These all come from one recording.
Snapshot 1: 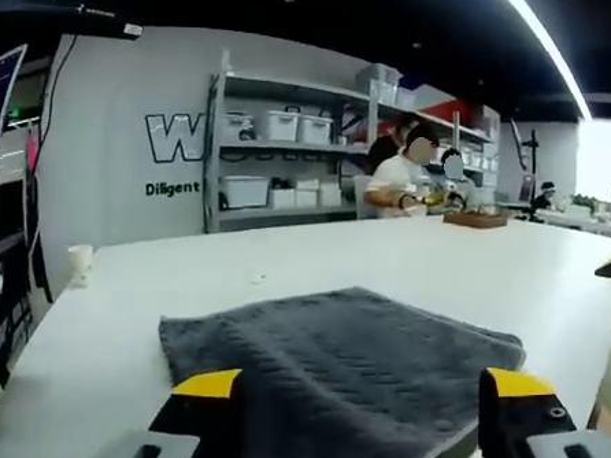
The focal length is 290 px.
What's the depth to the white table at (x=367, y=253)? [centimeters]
Relative to the camera, the white table at (x=367, y=253) sits at a depth of 80.1 cm.
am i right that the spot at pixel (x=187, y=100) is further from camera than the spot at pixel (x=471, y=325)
yep
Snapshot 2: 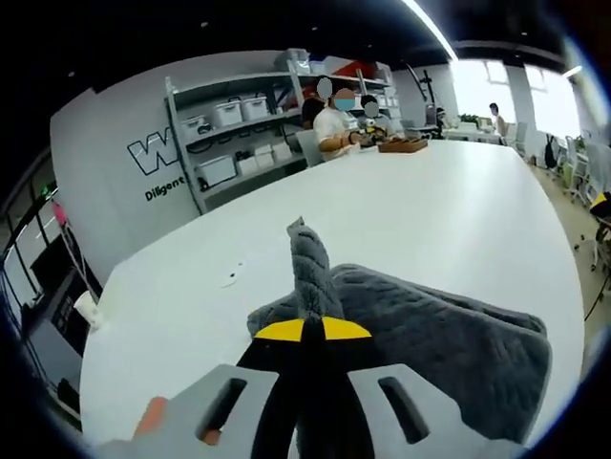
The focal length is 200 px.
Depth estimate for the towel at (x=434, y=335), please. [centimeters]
The distance between the camera and the towel at (x=434, y=335) comes out to 15.4 cm.
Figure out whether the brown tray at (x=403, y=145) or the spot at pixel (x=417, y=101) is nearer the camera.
In the comparison between the spot at pixel (x=417, y=101) and the brown tray at (x=403, y=145), the closer to the camera is the brown tray at (x=403, y=145).
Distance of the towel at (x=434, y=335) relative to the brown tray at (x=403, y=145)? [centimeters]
The estimated distance from the towel at (x=434, y=335) to the brown tray at (x=403, y=145) is 116.5 cm.
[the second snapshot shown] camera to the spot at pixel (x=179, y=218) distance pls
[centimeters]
The spot at pixel (x=179, y=218) has a depth from the camera of 211.2 cm.
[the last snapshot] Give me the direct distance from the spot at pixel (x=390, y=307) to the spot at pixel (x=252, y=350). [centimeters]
Taking depth into account, the spot at pixel (x=390, y=307) and the spot at pixel (x=252, y=350) are 18.0 cm apart.
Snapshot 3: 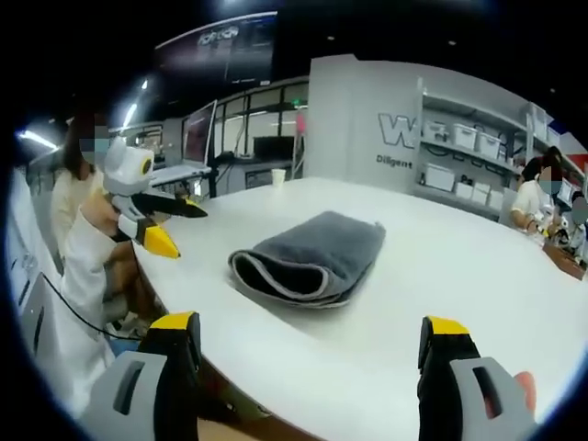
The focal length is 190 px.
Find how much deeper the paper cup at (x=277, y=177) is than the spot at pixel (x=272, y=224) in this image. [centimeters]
The paper cup at (x=277, y=177) sits deeper in the scene than the spot at pixel (x=272, y=224), by 41.4 cm.
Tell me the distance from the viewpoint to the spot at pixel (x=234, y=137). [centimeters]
The spot at pixel (x=234, y=137) has a depth from the camera of 420.7 cm.
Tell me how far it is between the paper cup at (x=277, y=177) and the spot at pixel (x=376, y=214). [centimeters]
As the crow flies, the paper cup at (x=277, y=177) to the spot at pixel (x=376, y=214) is 50.9 cm.
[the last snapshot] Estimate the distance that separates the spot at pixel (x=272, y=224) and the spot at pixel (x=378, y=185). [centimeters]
A straight line from the spot at pixel (x=272, y=224) to the spot at pixel (x=378, y=185) would be 252.7 cm long.
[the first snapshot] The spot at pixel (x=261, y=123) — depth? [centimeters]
The z-distance from the camera to the spot at pixel (x=261, y=123) is 229.5 cm.
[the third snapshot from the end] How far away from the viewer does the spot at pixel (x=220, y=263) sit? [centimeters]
From where the picture was taken, the spot at pixel (x=220, y=263) is about 71.4 cm away.
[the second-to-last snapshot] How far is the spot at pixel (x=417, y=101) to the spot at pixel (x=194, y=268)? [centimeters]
A string stretched from the spot at pixel (x=417, y=101) to the spot at pixel (x=194, y=268) would measure 610.7 cm.
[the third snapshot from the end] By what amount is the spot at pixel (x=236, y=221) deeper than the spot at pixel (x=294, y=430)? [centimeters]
From the camera, the spot at pixel (x=236, y=221) is more distant than the spot at pixel (x=294, y=430) by 264.6 cm.
